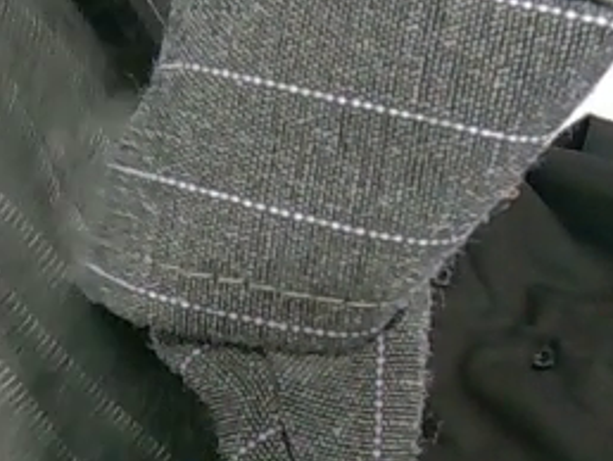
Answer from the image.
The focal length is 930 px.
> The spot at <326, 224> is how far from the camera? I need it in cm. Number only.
9
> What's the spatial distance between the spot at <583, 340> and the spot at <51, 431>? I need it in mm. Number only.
405
